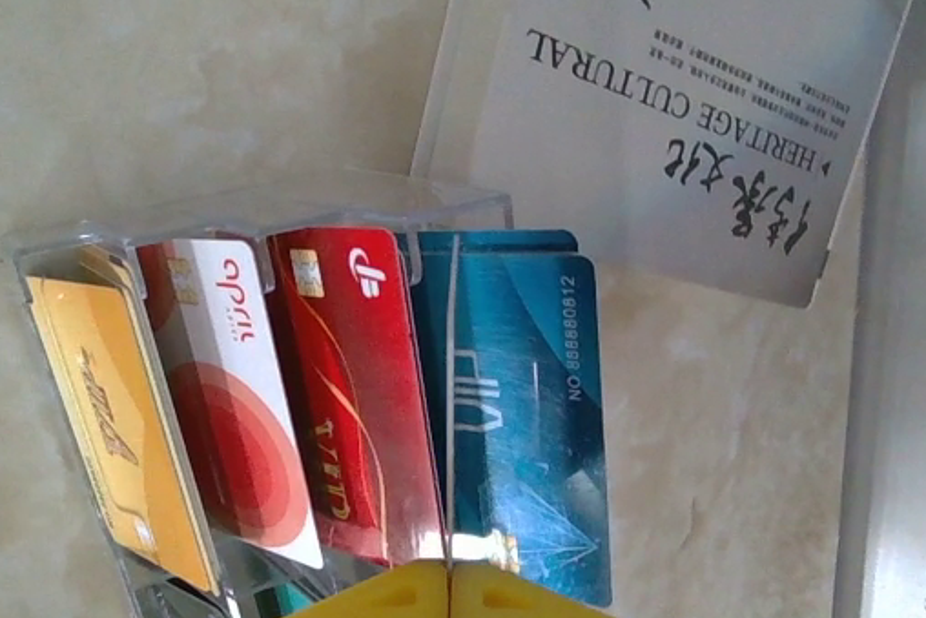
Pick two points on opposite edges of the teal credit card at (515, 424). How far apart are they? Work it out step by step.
True size ≈ 3.7 cm
Opposite edges: (434, 429), (603, 419)
Apparent size = √((603 - 434)² + (429 - 419)²) = 169 px
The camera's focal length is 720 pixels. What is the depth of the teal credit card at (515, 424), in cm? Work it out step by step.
Distance from the camera = focal length · true size / apparent size = 720 · 3.7 / 169 = 15.8 cm
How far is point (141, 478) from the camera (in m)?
0.190
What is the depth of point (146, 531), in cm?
20.0
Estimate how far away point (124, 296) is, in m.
0.161
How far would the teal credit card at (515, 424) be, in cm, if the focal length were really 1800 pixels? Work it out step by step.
Distance from the camera = focal length · true size / apparent size = 1800 · 3.7 / 169 = 39.4 cm
